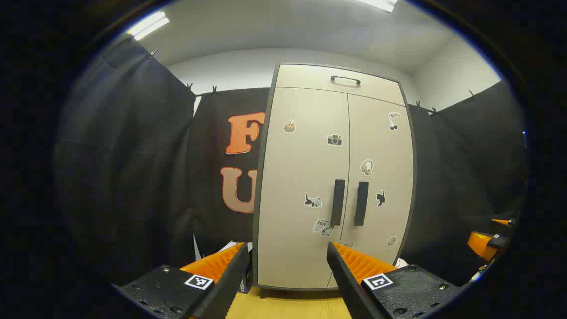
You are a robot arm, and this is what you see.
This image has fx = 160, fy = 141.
<question>In terms of depth, which comes first from the camera: point 422,159 or the shoe cabinet located at 332,176?
[a] point 422,159
[b] the shoe cabinet located at 332,176</question>
<answer>b</answer>
<question>Hey, which is nearer the camera, point 368,179 or point 257,130?
[a] point 257,130
[b] point 368,179</question>
<answer>b</answer>
<question>Find the depth of point 231,95.
[a] 109.6 cm
[b] 173.0 cm</question>
<answer>a</answer>
<question>Figure out whether point 218,131 or point 319,173 is nearer the camera.
[a] point 218,131
[b] point 319,173</question>
<answer>b</answer>
<question>what depth is point 332,238 at
[a] 82.2 cm
[b] 167.1 cm
[c] 40.4 cm</question>
<answer>c</answer>
<question>Judging from the image, how far is point 319,173 from the shoe cabinet located at 332,176?
[a] 3.9 cm
[b] 8.5 cm
[c] 1.8 cm</question>
<answer>a</answer>
